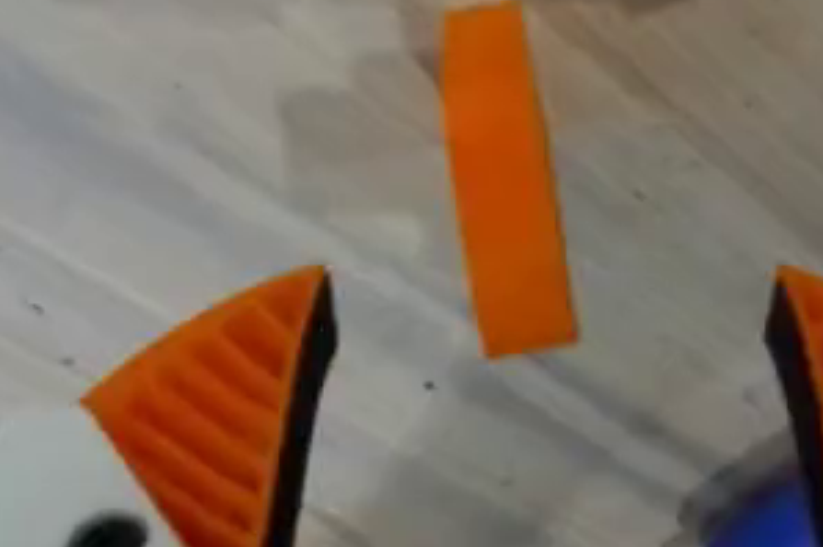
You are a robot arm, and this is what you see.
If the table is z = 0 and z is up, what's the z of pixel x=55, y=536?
It's 0.170 m up.
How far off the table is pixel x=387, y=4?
Its height is 0.000 m.
